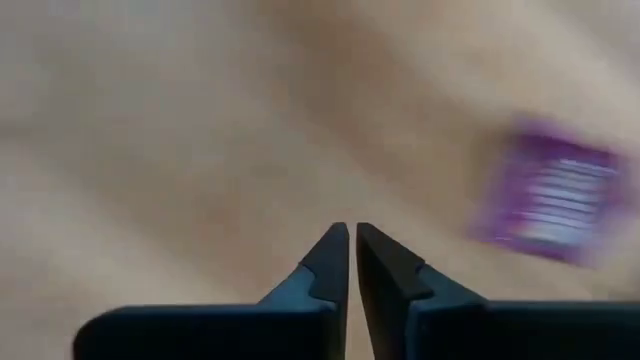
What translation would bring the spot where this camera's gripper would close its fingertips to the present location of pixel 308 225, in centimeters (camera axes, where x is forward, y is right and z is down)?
(6.2, -2.0, 0.5)

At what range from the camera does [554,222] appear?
0.577 feet

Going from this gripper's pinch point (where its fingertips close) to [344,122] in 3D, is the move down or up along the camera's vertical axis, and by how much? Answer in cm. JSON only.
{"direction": "up", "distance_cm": 4.8}

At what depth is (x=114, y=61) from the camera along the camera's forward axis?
15.6cm

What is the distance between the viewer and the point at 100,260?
0.170m

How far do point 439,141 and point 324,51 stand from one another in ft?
0.243

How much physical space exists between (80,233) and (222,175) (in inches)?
3.19

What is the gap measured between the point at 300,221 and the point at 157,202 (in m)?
0.075

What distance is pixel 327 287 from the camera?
0.208 feet

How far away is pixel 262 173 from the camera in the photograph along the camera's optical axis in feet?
0.547

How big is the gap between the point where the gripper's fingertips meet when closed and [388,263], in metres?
0.035

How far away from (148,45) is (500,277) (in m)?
0.220

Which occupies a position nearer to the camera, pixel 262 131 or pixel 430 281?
pixel 430 281

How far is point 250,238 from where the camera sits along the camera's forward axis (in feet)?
0.562

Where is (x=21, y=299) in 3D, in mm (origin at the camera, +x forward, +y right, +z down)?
(171, -163, 63)

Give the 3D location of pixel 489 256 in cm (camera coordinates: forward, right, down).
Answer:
(17.8, 9.0, 4.2)

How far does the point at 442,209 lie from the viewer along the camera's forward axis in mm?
173

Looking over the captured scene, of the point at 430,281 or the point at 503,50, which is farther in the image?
the point at 503,50

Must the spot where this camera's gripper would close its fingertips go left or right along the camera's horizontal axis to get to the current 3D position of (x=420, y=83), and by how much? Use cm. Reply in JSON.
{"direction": "right", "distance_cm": 3.7}

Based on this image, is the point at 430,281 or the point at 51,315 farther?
the point at 51,315

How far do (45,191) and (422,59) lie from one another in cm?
20.3

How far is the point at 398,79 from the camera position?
0.534 feet

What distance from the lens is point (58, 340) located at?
17.5 centimetres

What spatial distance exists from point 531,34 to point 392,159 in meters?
0.094

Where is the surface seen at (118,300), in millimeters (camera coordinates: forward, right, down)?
(174, -112, 65)
